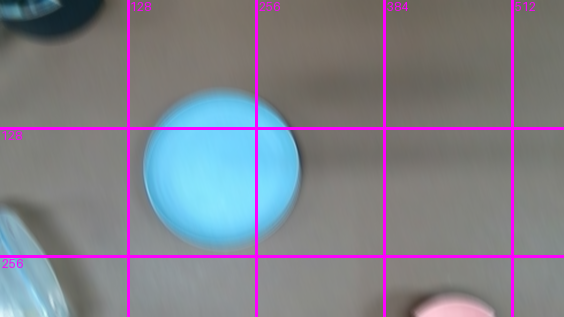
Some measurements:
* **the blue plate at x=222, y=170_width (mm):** 202
